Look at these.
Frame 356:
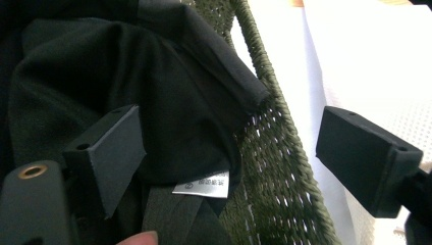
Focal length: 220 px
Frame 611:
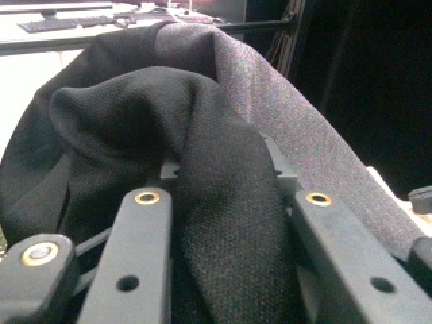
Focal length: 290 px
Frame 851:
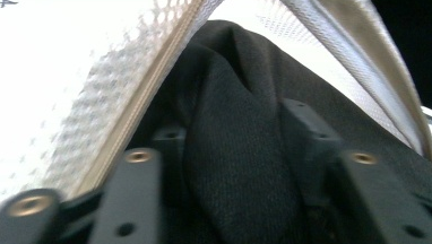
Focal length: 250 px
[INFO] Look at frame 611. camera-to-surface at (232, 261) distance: 7.0 centimetres.
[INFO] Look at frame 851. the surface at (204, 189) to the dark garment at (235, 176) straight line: 1.1 centimetres.
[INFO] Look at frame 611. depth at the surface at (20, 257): 5.5 centimetres.
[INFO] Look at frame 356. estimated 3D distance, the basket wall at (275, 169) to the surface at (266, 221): 5.8 centimetres.
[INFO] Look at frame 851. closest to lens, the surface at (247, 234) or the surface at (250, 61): The surface at (247, 234).
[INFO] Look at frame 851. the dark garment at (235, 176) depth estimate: 7.7 centimetres.
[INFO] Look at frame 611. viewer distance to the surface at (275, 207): 7.9 centimetres.
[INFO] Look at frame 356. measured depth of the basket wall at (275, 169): 17.4 centimetres.
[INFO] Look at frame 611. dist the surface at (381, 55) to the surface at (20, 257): 159.7 centimetres.
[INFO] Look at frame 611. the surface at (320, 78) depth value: 157.6 centimetres.
